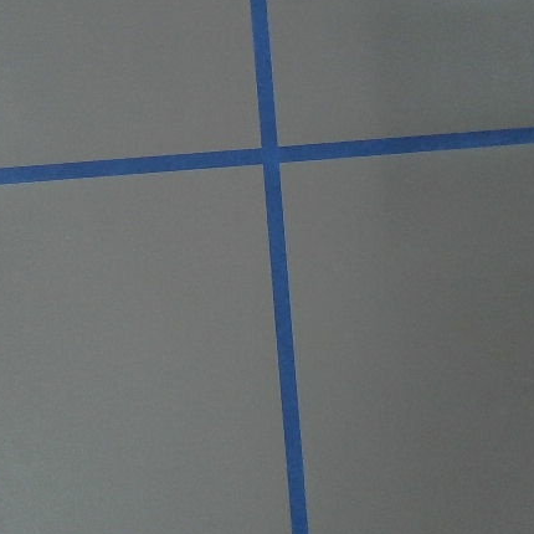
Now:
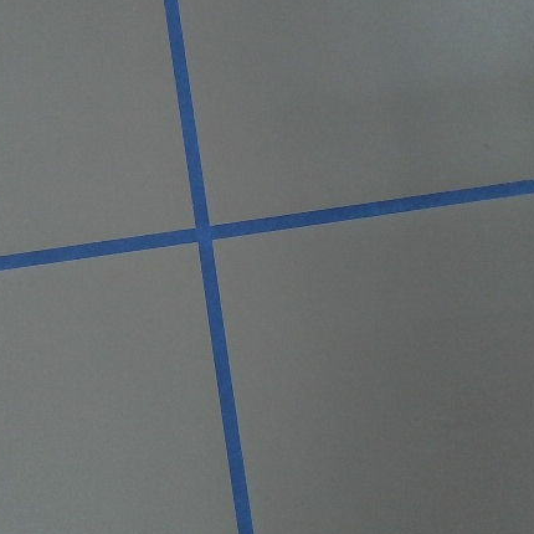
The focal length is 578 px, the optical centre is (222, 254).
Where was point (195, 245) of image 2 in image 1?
[260, 167]
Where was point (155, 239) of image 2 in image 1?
[214, 157]
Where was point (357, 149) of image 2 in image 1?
[453, 69]
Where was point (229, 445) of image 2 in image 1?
[283, 394]
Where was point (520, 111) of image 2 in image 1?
out of view
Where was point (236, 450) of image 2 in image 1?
[291, 400]
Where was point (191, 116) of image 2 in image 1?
[264, 16]
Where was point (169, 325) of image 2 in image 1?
[224, 257]
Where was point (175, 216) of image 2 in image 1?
[238, 133]
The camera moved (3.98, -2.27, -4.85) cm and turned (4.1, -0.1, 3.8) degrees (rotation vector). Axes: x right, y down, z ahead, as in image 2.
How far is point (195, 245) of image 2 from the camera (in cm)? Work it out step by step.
Match in image 1: (260, 167)
Lens distortion: small
Corrected for the turn = (260, 167) rotated by (-4.1, 0.1, -3.8) degrees = (256, 207)
Shift in x = 256 - 195 = 61 px
Pixels from centre = 256 - 222 = 34 px
Depth = (focal length * move right - pixels from centre * move ahead) / shift = (578 * 3.98 - 34 * (-4.85)) / 61 = (2300.44 - (-164.9)) / 61 = 2465.34 / 61 = 40.4 cm
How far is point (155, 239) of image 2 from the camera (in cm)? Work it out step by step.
Match in image 1: (214, 157)
Lens distortion: small
Corrected for the turn = (214, 157) rotated by (-4.1, 0.1, -3.8) degrees = (210, 200)
Shift in x = 210 - 155 = 55 px
Pixels from centre = 210 - 222 = -12 px
Depth = (focal length * move right - pixels from centre * move ahead) / shift = (578 * 3.98 - (-12) * (-4.85)) / 55 = (2300.44 - 58.2) / 55 = 2242.24 / 55 = 40.8 cm
